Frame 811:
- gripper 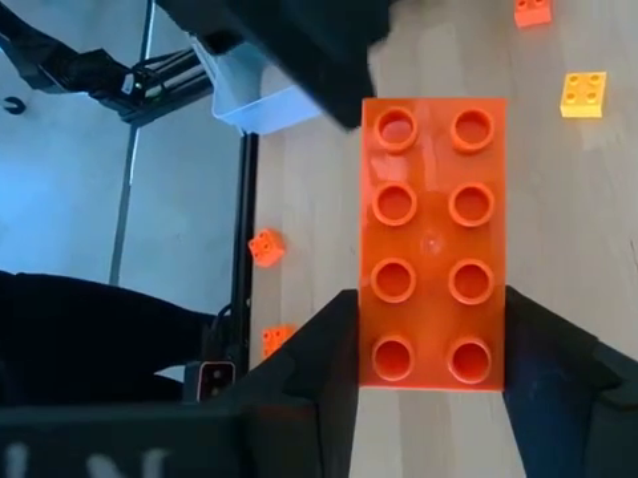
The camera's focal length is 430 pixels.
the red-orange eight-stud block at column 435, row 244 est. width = 1.3 inches.
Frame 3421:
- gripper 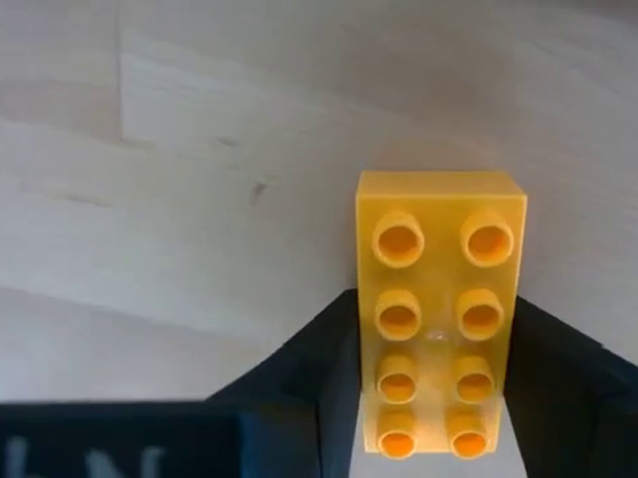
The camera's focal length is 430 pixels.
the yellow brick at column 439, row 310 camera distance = 3.2 inches.
